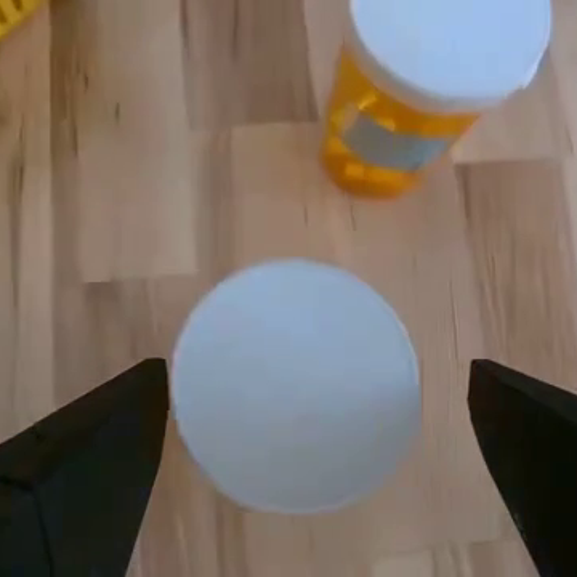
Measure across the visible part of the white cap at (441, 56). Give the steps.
Real span ~ 3.9 cm
Opposite edges: (355, 56), (542, 56)
Span in pixels = 542 - 355 = 187 px
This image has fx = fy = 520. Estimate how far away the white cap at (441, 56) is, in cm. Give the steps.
Distance from the camera = focal length * real span / span in pixels = 520 * 3.9 / 187 = 10.8 cm
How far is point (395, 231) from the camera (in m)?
0.17
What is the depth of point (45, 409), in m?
0.15
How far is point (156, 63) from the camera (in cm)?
17.5
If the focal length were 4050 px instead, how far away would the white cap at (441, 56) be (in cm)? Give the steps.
Distance from the camera = focal length * real span / span in pixels = 4050 * 3.9 / 187 = 84.5 cm
